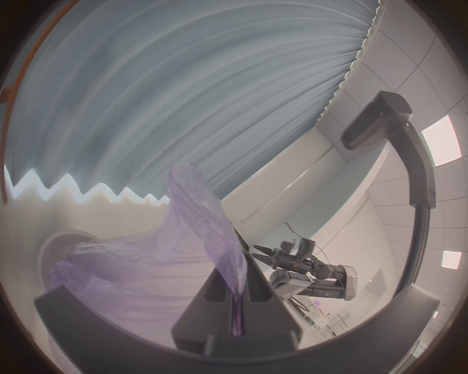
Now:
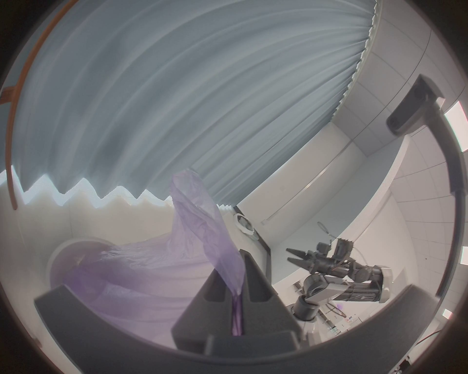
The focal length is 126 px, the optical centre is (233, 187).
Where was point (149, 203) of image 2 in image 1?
[129, 200]
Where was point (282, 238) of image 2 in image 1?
[261, 236]
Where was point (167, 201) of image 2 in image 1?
[147, 198]
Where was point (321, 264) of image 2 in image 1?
[284, 260]
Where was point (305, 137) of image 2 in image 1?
[287, 141]
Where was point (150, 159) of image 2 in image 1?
[131, 158]
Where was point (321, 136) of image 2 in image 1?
[303, 140]
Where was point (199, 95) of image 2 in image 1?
[181, 98]
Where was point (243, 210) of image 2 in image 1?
[225, 209]
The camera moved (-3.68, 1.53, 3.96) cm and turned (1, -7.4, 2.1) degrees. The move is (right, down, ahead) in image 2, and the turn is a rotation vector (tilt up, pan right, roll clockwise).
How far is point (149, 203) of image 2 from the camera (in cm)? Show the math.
In image 1: (129, 200)
Lens distortion: too large to triangulate
Estimated depth ≈ 71.5 cm
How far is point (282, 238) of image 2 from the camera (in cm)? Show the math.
In image 1: (261, 236)
Lens distortion: small
With the camera's turn undone = (261, 236) rotated by (-1, 7.4, -2.1) degrees = (281, 239)
Disparity in x = 281 − 282 = -1 px, too small to triangulate
Estimated depth ≈ 198.4 cm
